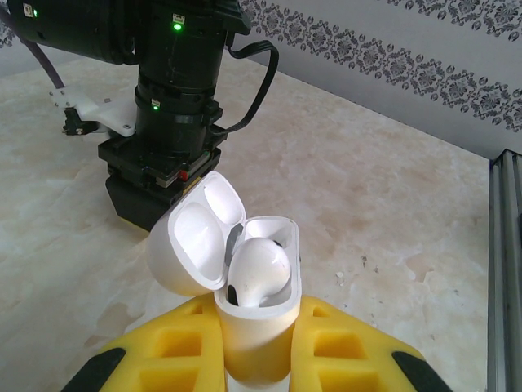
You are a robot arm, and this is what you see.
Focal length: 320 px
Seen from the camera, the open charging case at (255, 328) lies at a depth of 71 millimetres.
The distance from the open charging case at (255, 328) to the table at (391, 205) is 395 millimetres.
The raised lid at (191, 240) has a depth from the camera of 81 millimetres.
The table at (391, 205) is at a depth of 422 millimetres.
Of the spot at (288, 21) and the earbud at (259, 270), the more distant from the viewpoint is the spot at (288, 21).
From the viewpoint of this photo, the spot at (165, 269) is 71 millimetres away.
